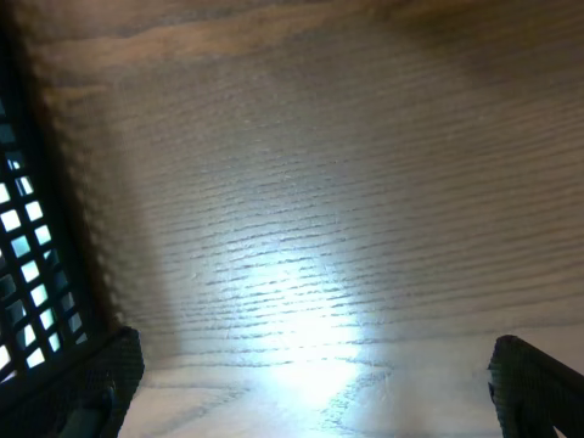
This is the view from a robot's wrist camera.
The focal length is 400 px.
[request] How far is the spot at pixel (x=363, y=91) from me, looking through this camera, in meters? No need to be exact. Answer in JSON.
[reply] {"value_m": 0.18}
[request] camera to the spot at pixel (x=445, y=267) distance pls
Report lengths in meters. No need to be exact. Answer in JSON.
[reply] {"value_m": 0.20}
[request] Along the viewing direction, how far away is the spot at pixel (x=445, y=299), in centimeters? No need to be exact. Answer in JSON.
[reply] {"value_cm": 21}
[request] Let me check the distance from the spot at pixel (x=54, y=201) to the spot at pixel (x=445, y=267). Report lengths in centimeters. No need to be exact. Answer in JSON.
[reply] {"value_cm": 20}
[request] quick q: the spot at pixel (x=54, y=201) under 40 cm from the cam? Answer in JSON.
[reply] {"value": true}
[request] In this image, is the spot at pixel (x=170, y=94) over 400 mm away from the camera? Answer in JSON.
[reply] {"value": false}
